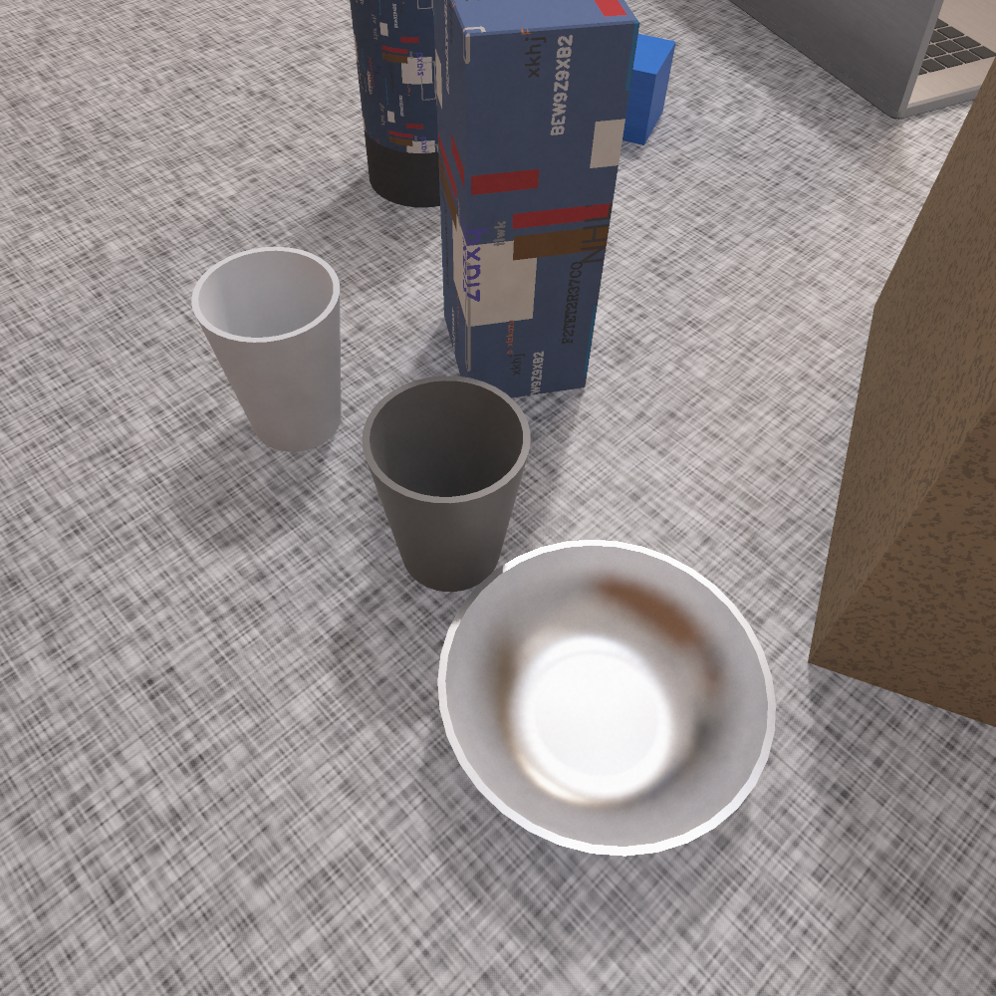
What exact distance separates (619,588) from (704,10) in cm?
63.1

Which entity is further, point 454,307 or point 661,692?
point 454,307

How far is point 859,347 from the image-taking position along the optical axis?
19.81 inches

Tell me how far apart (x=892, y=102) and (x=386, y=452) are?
533 mm

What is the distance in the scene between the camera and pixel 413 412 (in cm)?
36.9

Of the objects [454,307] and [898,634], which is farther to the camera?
[454,307]

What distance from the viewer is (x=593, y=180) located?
37.1 cm

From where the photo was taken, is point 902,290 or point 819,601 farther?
point 902,290

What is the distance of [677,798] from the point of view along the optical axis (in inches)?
12.93

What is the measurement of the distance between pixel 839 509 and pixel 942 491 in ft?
0.490

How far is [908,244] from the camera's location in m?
0.474

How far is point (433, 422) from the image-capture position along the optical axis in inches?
14.88

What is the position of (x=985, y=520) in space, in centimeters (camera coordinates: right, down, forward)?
(16.0, 0.7, 27.8)

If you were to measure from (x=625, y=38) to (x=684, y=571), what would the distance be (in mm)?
212

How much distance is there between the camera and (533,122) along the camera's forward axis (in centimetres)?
34.3

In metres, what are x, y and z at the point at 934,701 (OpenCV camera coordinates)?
(0.188, 0.088, 0.365)

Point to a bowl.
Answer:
[607, 697]

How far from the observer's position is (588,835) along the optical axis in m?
0.312
